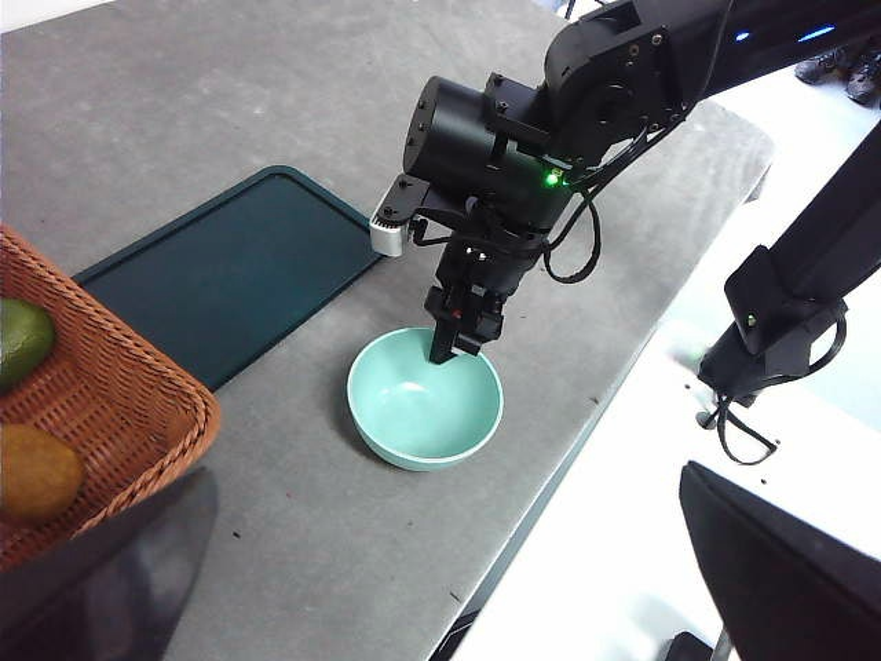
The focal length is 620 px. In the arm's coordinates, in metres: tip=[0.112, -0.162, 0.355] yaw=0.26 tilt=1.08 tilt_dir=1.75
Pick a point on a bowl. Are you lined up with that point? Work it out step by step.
Bowl: at (423, 415)
Where the gripper would land, going straight down: below the image
Error right in the image ~ 0.025 m
Error up in the image ~ 0.231 m
Image right, in the arm's axes = (cos(yaw), sin(yaw)) = (cos(0.26), sin(0.26)) = (0.966, 0.257)
Image up, in the arm's axes = (-sin(yaw), cos(yaw)) = (-0.257, 0.966)
Move = error right * image right + error up * image up = 0.025 * (0.966, 0.257) + 0.231 * (-0.257, 0.966) = (-0.035, 0.230) m
New position = tip + move = (0.112, -0.162) + (-0.035, 0.230) = (0.077, 0.068) m
Distance to move = sqrt((-0.035)**2 + 0.230**2) = 0.233 m
Lined up (within 0.02 m)? 0.233 >= 0.02, so no
